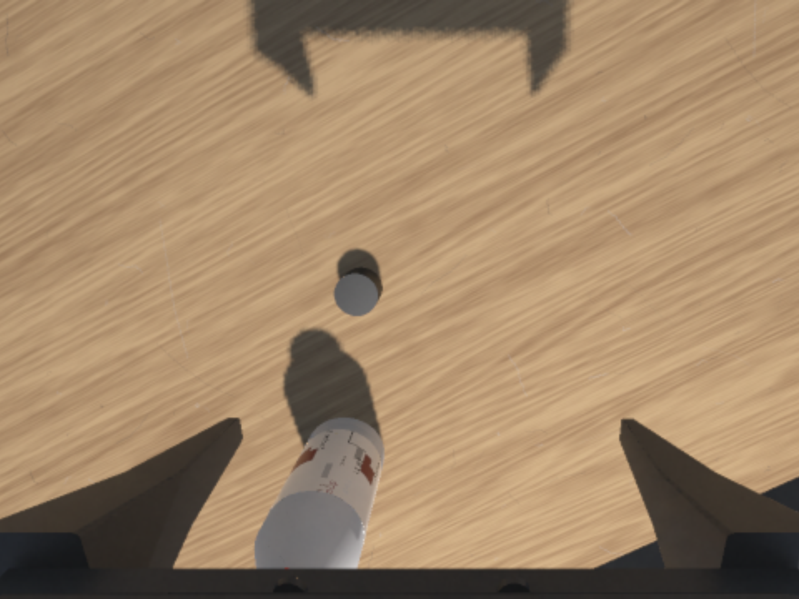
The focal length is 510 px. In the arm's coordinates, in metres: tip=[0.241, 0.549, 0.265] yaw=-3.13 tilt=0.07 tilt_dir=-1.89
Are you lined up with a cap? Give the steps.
Cap: at (358, 292)
Where the gripper would land: (445, 285)
Error right in the image ≈ -0.047 m
Error up in the image ≈ 0.001 m
Image right, in the arm's axes = (cos(yaw), sin(yaw)) = (cos(-3.13), sin(-3.13)) = (-1.000, -0.012)
Image up, in the arm's axes = (-sin(yaw), cos(yaw)) = (0.012, -1.000)
Move = error right × image right + error up × image up = -0.047 × (-1.000, -0.012) + 0.001 × (0.012, -1.000) = (0.047, 0.000) m
New position = tip + move = (0.241, 0.549) + (0.047, 0.000) = (0.288, 0.549) m
Length of the move = √(0.047² + 0.000²) = 0.047 m
Lined up (within 0.02 m)? 0.047 ≥ 0.02, so no
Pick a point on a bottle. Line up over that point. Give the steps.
Bottle: at (325, 499)
Where the gripper would land: (445, 285)
Error right in the image ≈ -0.057 m
Error up in the image ≈ -0.087 m
Image right, in the arm's axes = (cos(yaw), sin(yaw)) = (cos(-3.13), sin(-3.13)) = (-1.000, -0.012)
Image up, in the arm's axes = (-sin(yaw), cos(yaw)) = (0.012, -1.000)
Move = error right × image right + error up × image up = -0.057 × (-1.000, -0.012) + (-0.087) × (0.012, -1.000) = (0.056, 0.088) m
New position = tip + move = (0.241, 0.549) + (0.056, 0.088) = (0.297, 0.637) m
Length of the move = √(0.056² + 0.088²) = 0.104 m
Already lined up (within 0.02 m)? 0.104 ≥ 0.02, so no
